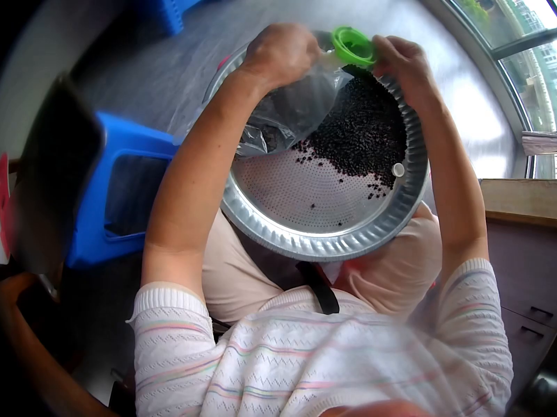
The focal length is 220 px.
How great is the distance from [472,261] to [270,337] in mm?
250

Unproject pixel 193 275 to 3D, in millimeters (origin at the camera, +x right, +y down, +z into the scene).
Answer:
(-90, 70, 204)

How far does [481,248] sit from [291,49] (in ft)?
1.11

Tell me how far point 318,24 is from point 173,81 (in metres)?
0.67

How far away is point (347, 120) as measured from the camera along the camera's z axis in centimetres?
41.7

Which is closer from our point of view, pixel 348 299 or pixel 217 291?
pixel 217 291

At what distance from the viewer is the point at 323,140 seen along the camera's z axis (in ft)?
1.38

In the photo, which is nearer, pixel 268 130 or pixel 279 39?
pixel 279 39

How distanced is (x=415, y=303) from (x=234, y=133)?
42.9 centimetres

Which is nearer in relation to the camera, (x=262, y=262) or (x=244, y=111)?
(x=244, y=111)

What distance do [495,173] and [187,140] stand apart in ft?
5.51

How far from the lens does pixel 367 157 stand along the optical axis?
436 millimetres

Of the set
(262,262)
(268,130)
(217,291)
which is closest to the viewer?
(217,291)

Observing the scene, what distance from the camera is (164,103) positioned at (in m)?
0.65

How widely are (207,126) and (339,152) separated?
31.3 centimetres

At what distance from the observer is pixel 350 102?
417mm

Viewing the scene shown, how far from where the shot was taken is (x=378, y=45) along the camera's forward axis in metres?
0.18

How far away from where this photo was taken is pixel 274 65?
0.16m

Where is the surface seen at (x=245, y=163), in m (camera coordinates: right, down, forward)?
(-0.066, -0.088, 0.415)

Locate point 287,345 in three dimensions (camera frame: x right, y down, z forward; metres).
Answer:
(0.006, 0.145, 0.194)

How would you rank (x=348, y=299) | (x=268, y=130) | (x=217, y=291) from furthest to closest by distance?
(x=348, y=299) > (x=268, y=130) > (x=217, y=291)

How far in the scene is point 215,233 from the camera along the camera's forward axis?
29.8 centimetres

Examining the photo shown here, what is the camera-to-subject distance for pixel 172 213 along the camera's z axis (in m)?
0.19
